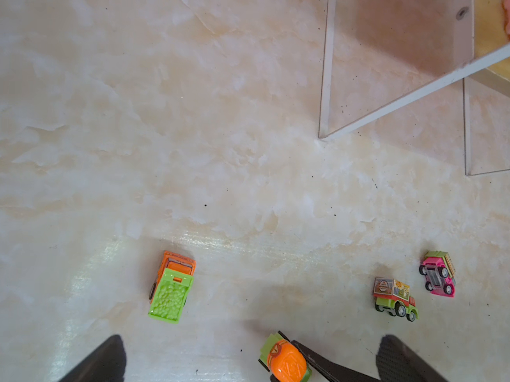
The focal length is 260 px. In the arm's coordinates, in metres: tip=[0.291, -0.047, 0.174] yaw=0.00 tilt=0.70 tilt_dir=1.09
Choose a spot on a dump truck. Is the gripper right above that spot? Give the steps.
Dump truck: pixel (170, 289)
Where the gripper would land: (192, 285)
Error right in the image ≈ -0.017 m
Error up in the image ≈ -0.002 m
Image right, in the arm's axes = (cos(yaw), sin(yaw)) = (cos(0.00), sin(0.00)) = (1.000, 0.000)
Image up, in the arm's axes = (-sin(yaw), cos(yaw)) = (0.000, 1.000)
Move = error right × image right + error up × image up = -0.017 × (1.000, 0.000) + (-0.002) × (0.000, 1.000) = (-0.017, -0.002) m
Goal = tip + move = (0.291, -0.047) + (-0.017, -0.002) = (0.274, -0.049) m
Length of the move = √((-0.017)² + (-0.002)²) = 0.017 m
Lined up (within 0.02 m)? 0.017 < 0.02, so yes
